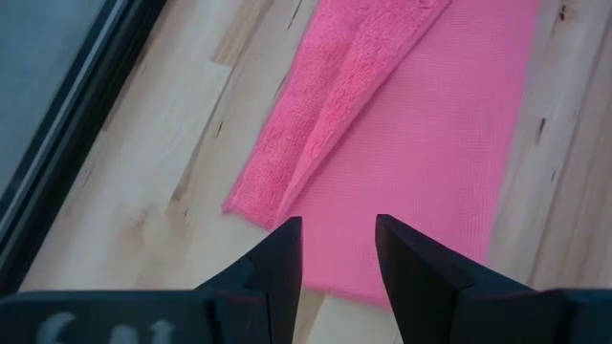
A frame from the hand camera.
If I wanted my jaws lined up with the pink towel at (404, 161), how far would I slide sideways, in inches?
Right: 2.0 in.

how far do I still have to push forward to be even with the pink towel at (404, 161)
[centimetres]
Roughly 9.0 cm.

